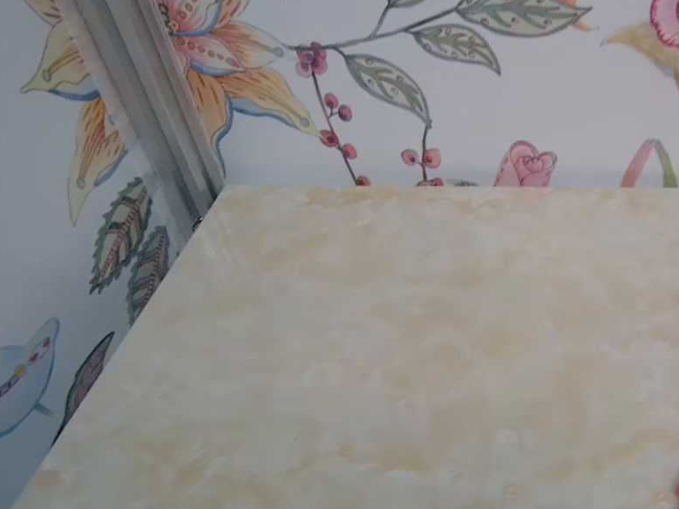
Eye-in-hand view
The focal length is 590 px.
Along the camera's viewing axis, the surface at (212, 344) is 41 cm out.
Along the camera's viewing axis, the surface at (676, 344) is 32 cm out.
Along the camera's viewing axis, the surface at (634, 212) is 41 cm out.
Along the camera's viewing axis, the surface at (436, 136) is 47 cm out.
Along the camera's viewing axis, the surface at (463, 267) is 41 cm out.
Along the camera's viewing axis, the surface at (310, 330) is 40 cm out.
